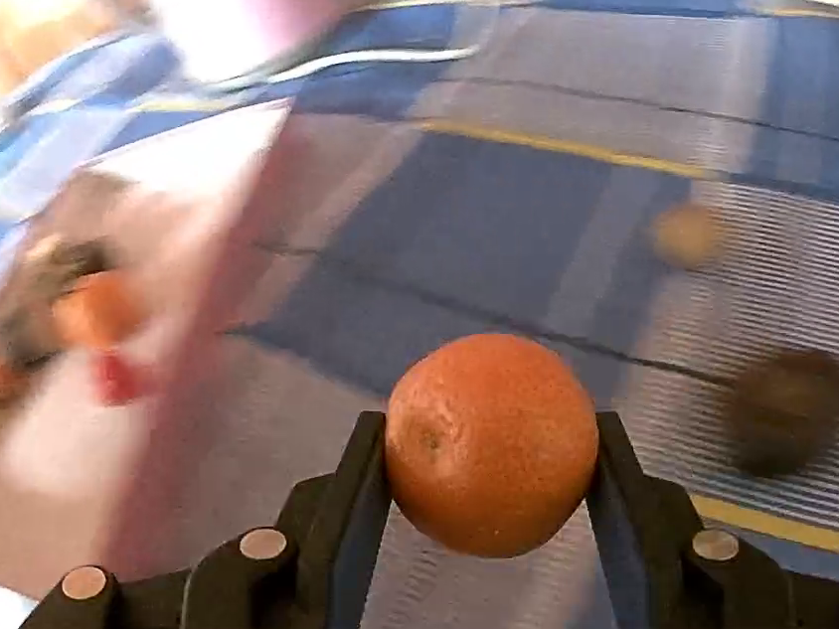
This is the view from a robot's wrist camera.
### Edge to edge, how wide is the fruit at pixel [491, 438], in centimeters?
about 3.6 cm

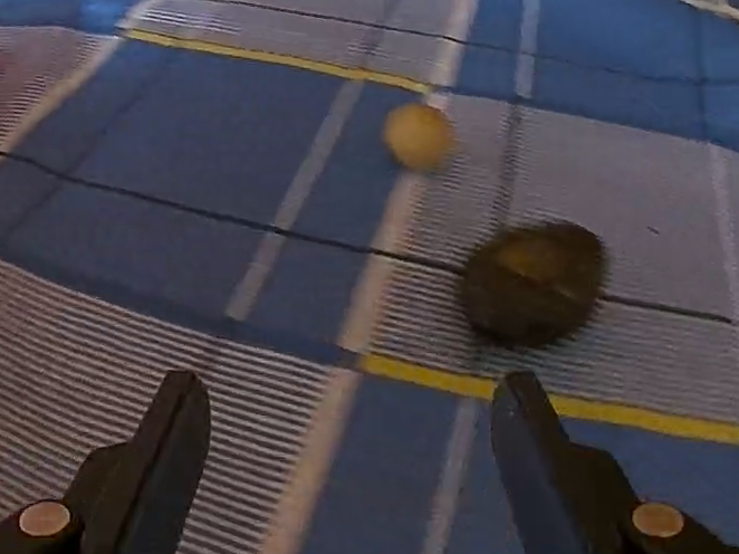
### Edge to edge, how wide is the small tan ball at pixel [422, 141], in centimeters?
about 2.8 cm

